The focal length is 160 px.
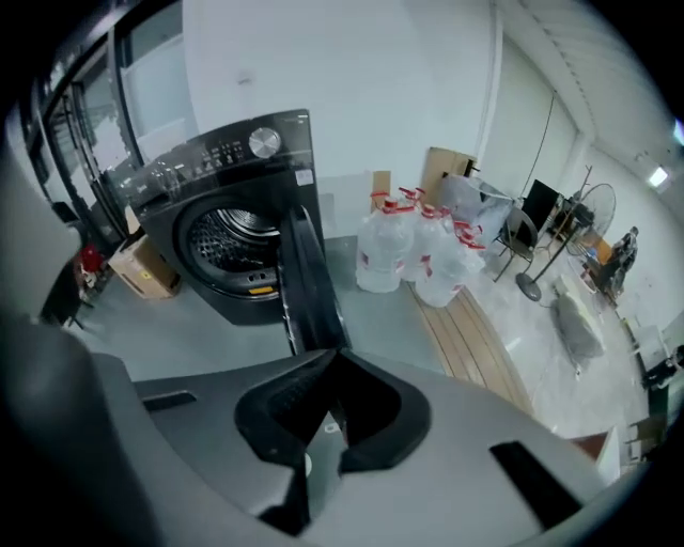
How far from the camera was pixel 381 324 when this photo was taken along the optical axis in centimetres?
83.4

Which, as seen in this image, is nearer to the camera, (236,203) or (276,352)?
(236,203)

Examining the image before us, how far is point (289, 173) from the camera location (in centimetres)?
34.5

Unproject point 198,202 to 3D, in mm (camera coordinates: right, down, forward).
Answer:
(-375, -178, 319)

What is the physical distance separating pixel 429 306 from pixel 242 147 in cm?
116.0

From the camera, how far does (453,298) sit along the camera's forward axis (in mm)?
1039

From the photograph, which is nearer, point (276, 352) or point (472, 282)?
point (276, 352)

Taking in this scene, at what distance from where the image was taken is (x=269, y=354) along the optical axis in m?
0.728

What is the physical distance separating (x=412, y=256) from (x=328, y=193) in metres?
0.708

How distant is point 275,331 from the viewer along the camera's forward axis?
0.813 m

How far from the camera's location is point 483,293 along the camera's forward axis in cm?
115.0

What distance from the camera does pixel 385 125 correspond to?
0.927 metres

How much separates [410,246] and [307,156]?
62.7cm

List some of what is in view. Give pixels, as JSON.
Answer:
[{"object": "black washing-machine door", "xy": [305, 272]}]

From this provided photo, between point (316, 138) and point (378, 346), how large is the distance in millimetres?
1367

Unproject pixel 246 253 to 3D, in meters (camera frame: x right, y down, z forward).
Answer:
(-0.441, -0.078, 0.678)

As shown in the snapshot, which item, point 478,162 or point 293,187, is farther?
point 478,162

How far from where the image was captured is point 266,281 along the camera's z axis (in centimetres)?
63.5
